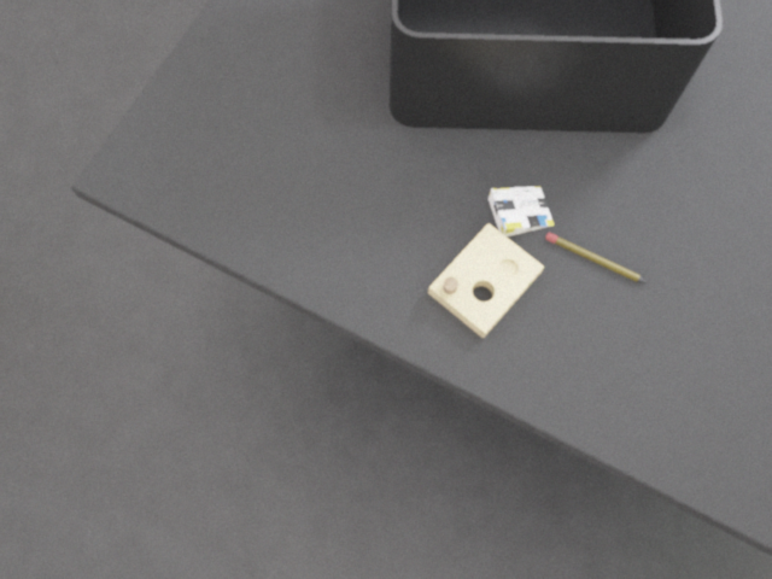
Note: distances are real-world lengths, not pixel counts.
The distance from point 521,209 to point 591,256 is 10.7 cm.
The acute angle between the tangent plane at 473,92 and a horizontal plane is 90 degrees.
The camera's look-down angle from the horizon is 70 degrees.
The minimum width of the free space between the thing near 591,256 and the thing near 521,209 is 1.1 cm.
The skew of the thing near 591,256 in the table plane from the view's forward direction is 64 degrees.
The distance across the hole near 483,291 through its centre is 2.9 cm.
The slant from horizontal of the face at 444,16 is 0 degrees.
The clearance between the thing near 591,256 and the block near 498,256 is 3.9 cm.
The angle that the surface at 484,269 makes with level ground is 0 degrees.
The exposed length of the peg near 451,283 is 1.5 cm.
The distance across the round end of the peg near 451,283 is 1.8 cm.
